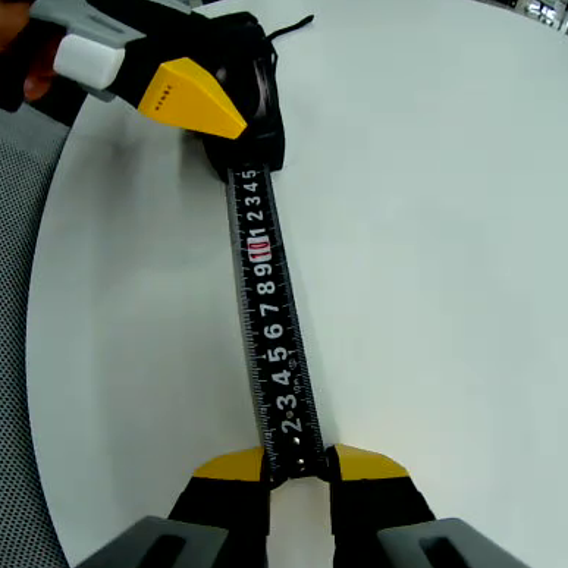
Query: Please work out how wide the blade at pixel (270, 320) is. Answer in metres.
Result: 0.022 metres or so.
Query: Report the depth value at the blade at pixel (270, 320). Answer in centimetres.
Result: Somewhere near 12.6 centimetres.
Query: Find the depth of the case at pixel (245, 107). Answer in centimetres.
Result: The camera is 12.6 centimetres from the case at pixel (245, 107).
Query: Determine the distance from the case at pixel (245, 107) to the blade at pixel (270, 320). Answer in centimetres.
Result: ~10.2 centimetres
